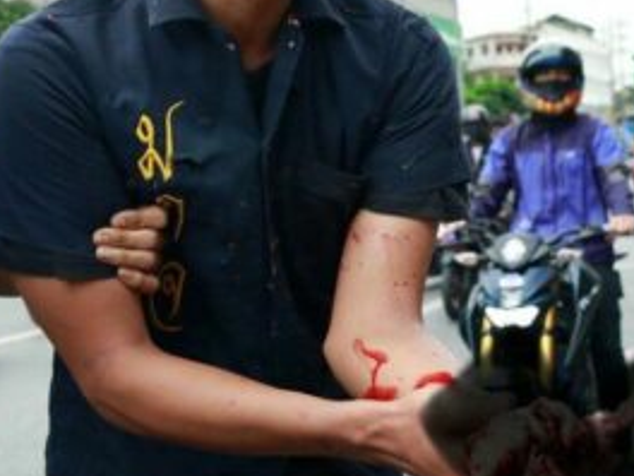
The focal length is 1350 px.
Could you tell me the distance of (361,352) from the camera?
149 centimetres

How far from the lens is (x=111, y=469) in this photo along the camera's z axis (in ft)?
5.23

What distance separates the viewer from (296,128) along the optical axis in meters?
1.58

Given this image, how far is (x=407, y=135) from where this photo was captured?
1.60 meters

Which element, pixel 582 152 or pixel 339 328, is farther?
pixel 582 152

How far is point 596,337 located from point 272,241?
3.87 m

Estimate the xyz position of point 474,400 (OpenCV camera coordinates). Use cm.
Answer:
(15, 15, 125)

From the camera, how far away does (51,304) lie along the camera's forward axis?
1487 mm

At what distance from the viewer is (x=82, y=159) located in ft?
4.90

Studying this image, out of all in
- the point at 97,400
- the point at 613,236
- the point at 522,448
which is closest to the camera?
the point at 522,448

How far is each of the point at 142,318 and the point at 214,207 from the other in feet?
0.48

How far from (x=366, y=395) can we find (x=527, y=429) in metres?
0.27

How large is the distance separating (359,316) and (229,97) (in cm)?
29

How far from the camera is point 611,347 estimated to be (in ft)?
17.2

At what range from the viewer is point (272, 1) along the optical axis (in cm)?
162

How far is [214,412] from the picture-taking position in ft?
4.60

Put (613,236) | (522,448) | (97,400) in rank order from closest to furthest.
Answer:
1. (522,448)
2. (97,400)
3. (613,236)

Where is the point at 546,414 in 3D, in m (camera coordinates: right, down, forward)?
(0.22, 0.17, 1.26)

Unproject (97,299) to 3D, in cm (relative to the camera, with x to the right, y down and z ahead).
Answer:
(-23, 6, 146)

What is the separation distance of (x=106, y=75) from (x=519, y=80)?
14.1 feet

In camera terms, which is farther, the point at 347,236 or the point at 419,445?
the point at 347,236

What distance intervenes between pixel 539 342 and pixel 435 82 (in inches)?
81.0

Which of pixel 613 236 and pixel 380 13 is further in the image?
pixel 613 236
